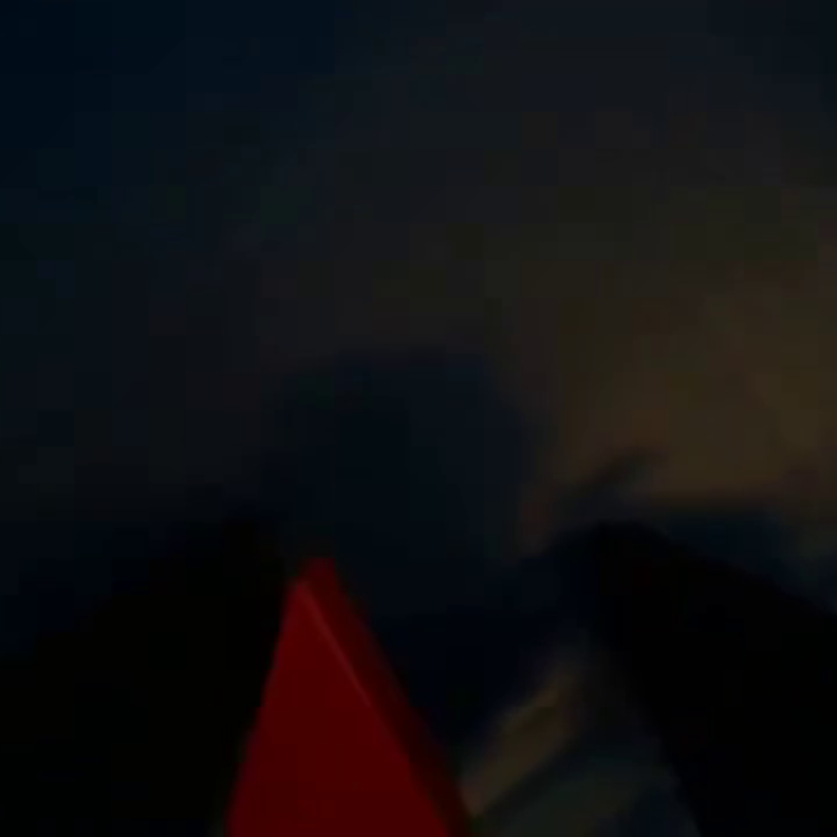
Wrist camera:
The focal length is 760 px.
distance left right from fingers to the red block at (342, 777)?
About 15 mm left, I think.
